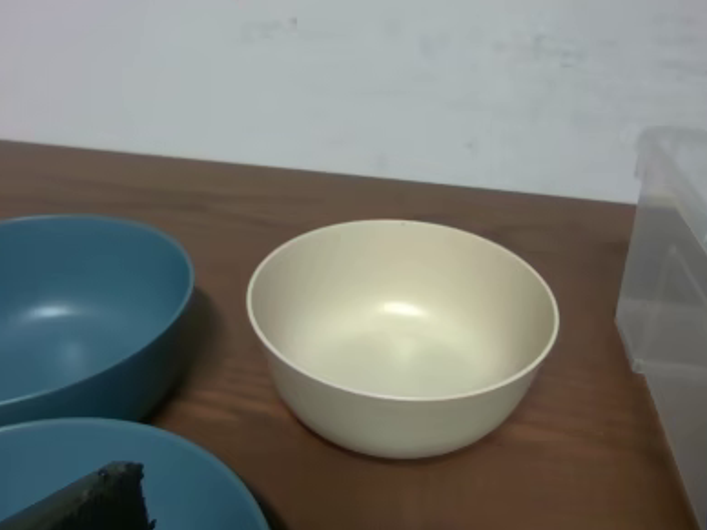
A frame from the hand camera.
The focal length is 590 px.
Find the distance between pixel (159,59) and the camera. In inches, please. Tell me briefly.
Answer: Estimated at 23.3 in.
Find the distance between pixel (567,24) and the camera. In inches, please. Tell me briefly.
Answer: Estimated at 20.1 in.
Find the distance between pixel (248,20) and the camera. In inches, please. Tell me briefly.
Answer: Estimated at 22.0 in.
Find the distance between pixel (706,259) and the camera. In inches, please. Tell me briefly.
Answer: Estimated at 9.3 in.
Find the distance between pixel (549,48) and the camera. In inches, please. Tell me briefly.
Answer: Estimated at 20.6 in.
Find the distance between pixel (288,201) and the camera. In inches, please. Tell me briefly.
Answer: Estimated at 22.1 in.
